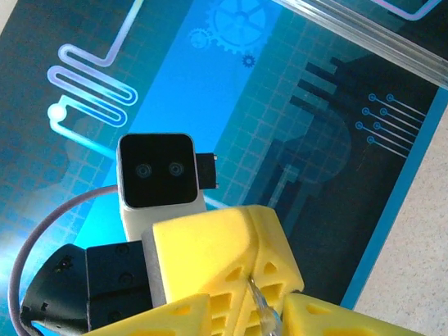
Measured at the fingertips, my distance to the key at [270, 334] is 10 mm.
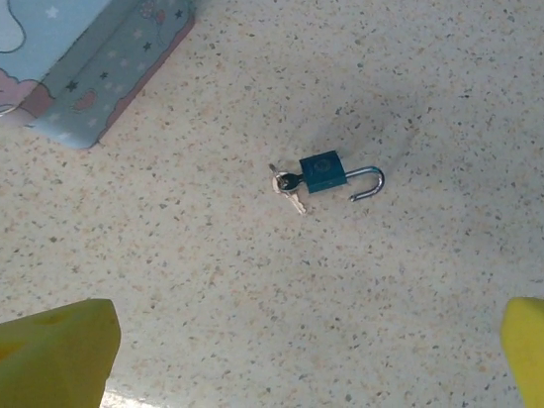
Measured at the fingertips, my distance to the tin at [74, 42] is 176 mm.
